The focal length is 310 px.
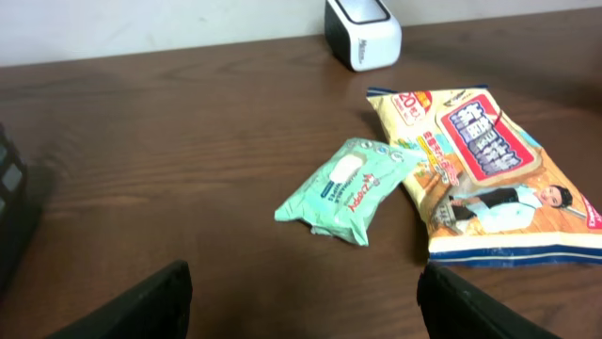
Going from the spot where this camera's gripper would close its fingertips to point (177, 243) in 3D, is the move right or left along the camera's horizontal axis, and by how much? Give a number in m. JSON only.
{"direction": "left", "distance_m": 0.103}

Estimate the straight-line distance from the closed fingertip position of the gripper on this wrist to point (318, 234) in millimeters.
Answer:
164

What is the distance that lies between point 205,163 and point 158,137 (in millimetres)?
77

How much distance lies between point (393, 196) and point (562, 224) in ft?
0.41

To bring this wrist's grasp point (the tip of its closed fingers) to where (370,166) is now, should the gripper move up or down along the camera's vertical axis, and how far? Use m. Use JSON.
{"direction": "up", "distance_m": 0.037}

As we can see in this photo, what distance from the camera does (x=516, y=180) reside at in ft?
0.74

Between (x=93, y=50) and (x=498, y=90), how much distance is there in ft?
2.08

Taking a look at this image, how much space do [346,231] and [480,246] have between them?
0.09 meters

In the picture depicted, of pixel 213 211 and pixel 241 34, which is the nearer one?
pixel 213 211

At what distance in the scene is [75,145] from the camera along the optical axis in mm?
342

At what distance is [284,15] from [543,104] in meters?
0.43

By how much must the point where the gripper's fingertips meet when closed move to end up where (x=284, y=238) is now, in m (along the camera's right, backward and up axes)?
(-0.014, -0.159, -0.023)

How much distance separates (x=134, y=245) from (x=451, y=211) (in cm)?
24.8

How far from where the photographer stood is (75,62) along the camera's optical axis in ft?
1.61

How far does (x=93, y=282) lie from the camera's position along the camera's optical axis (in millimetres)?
225

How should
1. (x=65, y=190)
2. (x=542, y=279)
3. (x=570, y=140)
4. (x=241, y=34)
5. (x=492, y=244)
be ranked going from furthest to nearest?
1. (x=241, y=34)
2. (x=570, y=140)
3. (x=65, y=190)
4. (x=542, y=279)
5. (x=492, y=244)

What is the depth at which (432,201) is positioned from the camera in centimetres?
25.0

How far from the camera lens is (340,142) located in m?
0.35

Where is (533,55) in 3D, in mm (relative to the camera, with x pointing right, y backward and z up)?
(399, -522, 199)

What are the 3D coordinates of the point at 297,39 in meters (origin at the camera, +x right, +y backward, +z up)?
(-0.010, -0.562, 0.242)

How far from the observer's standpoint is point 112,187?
295 mm

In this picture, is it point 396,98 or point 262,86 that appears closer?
point 396,98

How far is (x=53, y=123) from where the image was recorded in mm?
371

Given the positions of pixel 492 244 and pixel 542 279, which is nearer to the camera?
pixel 492 244

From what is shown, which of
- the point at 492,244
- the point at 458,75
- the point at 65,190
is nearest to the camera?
the point at 492,244

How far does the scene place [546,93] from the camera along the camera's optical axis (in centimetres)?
43.0

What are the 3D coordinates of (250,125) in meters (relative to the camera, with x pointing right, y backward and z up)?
(-0.063, -0.368, 0.054)
